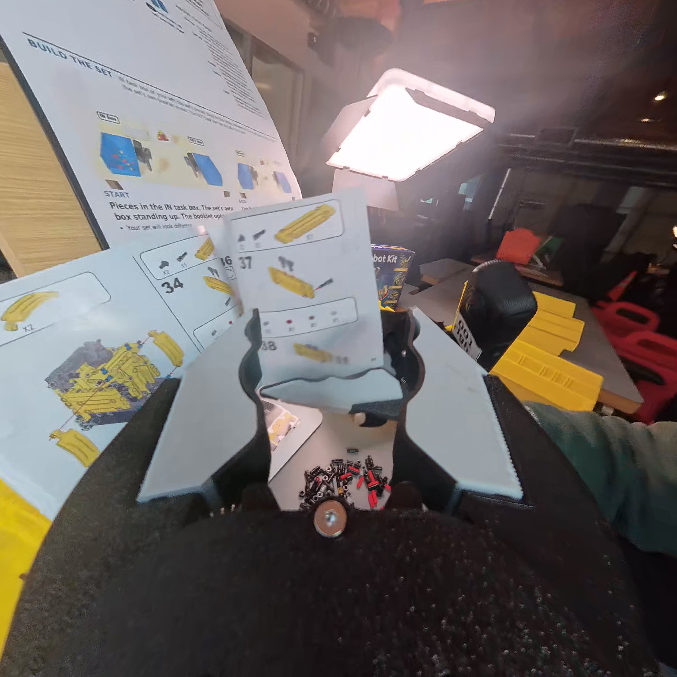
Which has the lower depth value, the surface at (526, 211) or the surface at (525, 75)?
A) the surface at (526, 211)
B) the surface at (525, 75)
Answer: B) the surface at (525, 75)
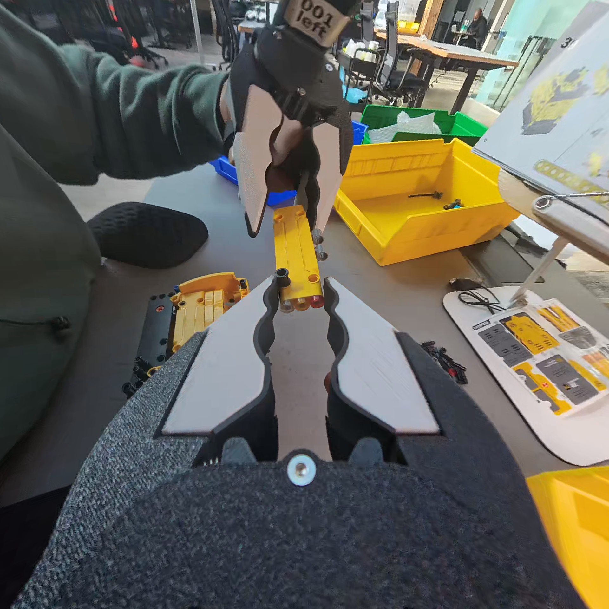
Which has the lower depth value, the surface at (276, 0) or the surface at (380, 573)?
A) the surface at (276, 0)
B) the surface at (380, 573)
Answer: B) the surface at (380, 573)
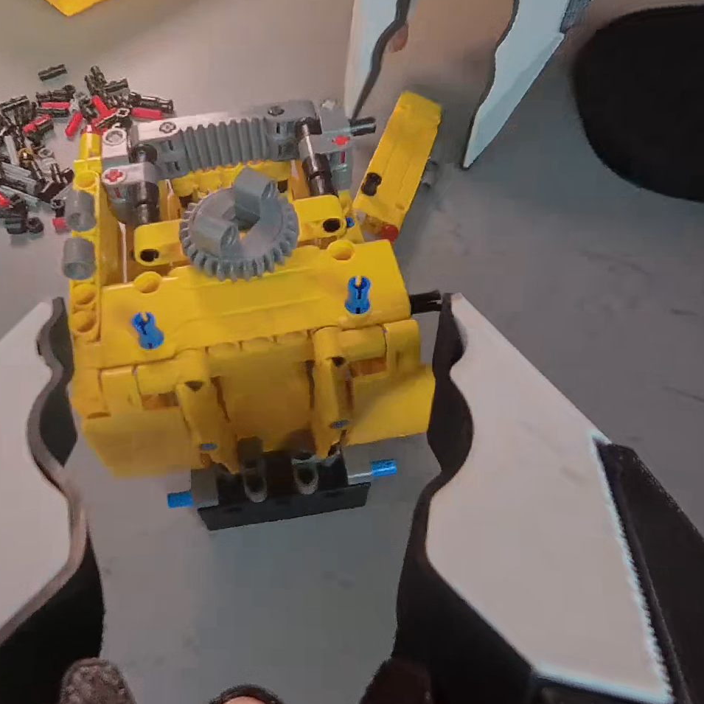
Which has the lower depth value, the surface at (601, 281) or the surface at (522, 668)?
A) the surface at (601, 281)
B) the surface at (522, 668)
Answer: B) the surface at (522, 668)
